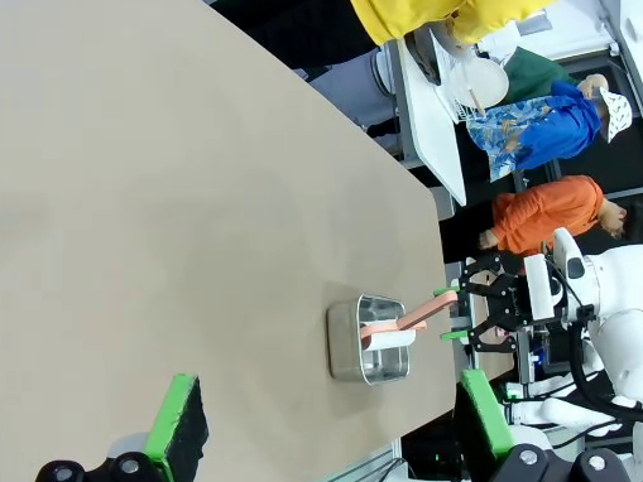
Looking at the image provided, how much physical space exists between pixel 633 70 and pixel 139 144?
459.9 centimetres

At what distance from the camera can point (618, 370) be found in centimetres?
51.3

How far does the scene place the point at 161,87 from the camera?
437 mm

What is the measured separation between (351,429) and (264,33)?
40.16 inches

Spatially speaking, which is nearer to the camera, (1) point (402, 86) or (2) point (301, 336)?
(2) point (301, 336)

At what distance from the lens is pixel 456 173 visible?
5.541 ft

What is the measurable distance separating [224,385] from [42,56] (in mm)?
354

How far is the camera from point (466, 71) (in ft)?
6.163

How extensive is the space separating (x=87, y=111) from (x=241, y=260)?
0.232m

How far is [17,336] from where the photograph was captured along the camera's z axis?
268mm

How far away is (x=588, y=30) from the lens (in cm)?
348.8

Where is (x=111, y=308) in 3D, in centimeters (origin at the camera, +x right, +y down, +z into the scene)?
(-17.2, 5.4, 34.6)

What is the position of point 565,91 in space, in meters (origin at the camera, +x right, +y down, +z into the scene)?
(1.226, -0.765, 2.008)

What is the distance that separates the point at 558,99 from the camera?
6.484 feet

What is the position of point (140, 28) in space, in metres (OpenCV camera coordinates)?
(-0.189, -0.224, 0.420)

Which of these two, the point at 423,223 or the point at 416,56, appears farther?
the point at 416,56

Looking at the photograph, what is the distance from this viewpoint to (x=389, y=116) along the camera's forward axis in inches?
137.80

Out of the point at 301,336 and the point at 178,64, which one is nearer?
the point at 178,64

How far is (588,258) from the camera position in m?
0.553

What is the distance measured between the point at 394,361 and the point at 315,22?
0.872 m

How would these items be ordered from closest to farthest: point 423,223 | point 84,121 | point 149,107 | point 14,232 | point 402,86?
point 14,232 → point 84,121 → point 149,107 → point 423,223 → point 402,86

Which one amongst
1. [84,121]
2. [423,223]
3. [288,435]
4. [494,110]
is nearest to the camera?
[84,121]

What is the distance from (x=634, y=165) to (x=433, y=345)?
3.786 metres
